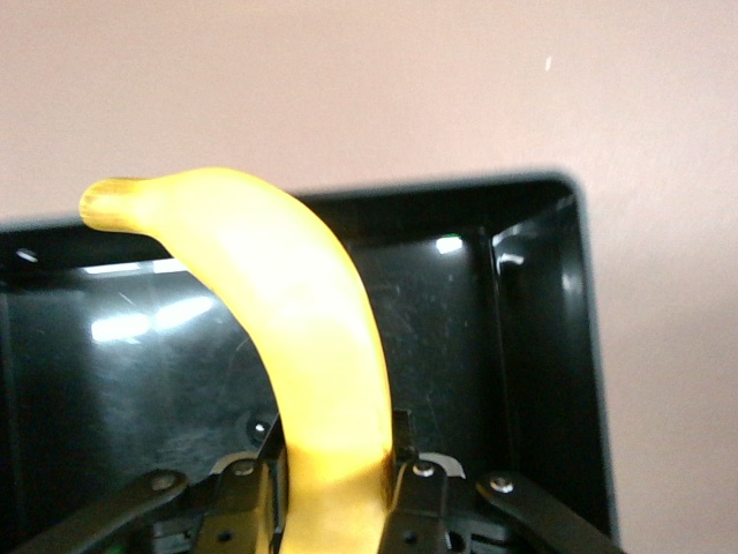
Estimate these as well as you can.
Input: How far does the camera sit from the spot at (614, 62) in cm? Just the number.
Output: 27.4
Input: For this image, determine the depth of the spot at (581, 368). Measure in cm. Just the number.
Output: 18.2
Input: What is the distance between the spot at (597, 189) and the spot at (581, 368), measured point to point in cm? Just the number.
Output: 14.0
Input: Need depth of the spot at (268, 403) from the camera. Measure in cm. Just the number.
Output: 26.6
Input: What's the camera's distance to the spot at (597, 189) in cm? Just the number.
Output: 27.3
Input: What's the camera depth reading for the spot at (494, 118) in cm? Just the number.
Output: 27.2
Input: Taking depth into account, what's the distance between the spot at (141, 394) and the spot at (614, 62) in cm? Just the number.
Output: 35.2
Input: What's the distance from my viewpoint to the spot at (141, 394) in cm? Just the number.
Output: 26.5
